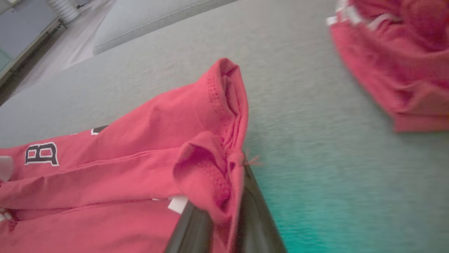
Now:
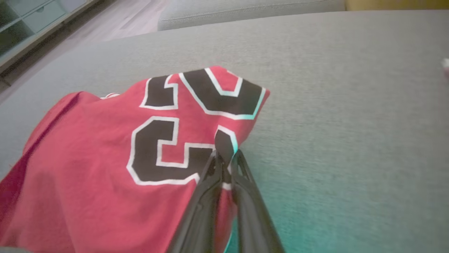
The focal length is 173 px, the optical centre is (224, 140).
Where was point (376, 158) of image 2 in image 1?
[258, 130]
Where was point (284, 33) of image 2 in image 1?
[189, 33]
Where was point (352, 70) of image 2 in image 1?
[242, 53]
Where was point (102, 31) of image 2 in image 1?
[52, 69]
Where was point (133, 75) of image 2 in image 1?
[56, 109]
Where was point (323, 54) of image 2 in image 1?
[219, 44]
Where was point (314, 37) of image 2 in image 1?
[214, 30]
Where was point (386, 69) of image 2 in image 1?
[271, 43]
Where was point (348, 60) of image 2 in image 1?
[239, 44]
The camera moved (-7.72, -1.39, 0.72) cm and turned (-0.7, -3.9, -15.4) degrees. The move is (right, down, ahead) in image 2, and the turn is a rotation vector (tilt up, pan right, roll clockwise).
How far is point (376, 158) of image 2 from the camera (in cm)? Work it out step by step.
In image 1: (258, 130)
Lens distortion: small
Corrected for the turn = (258, 130) rotated by (0.7, 3.9, 15.4) degrees = (272, 139)
Disparity in x = 272 - 376 = -104 px
Pixels from centre = 272 - 224 = 48 px
Depth = (focal length × move right - pixels from centre × move ahead) / disparity = (173 × (-7.72) - 48 × 0.72) / (-104) = (-1335.56 - 34.56) / (-104) = -1370.12 / (-104) = 13.2 cm
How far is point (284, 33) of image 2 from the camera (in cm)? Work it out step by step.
In image 1: (189, 33)
Lens distortion: small
Corrected for the turn = (189, 33) rotated by (0.7, 3.9, 15.4) degrees = (231, 27)
Disparity in x = 231 - 284 = -53 px
Pixels from centre = 231 - 224 = 7 px
Depth = (focal length × move right - pixels from centre × move ahead) / disparity = (173 × (-7.72) - 7 × 0.72) / (-53) = (-1335.56 - 5.04) / (-53) = -1340.6 / (-53) = 25.3 cm
